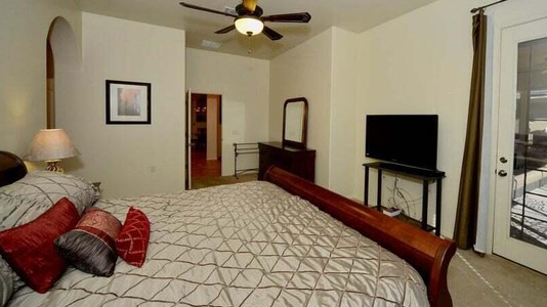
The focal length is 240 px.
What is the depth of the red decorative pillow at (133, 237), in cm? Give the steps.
Edges: (145, 213), (125, 262)
True span: about 28.8 cm
Apparent span = sqrt((145 - 125)^2 + (262 - 213)^2) = 53 px
Distance = focal length * true span / apparent span = 240 * 28.8 / 53 = 130.4 cm
